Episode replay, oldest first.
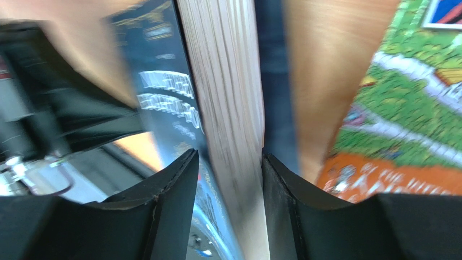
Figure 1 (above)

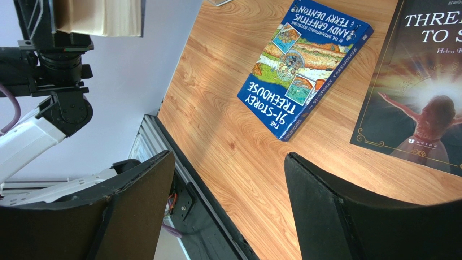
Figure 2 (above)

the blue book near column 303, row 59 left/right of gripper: Right
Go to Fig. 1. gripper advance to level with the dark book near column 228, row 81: 0.025 m
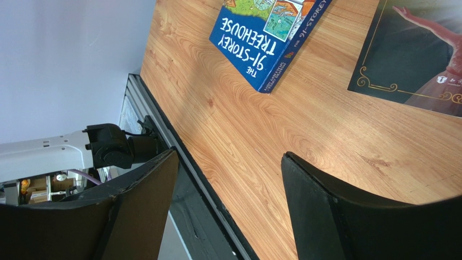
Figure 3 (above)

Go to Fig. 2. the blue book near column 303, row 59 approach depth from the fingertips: 0.226 m
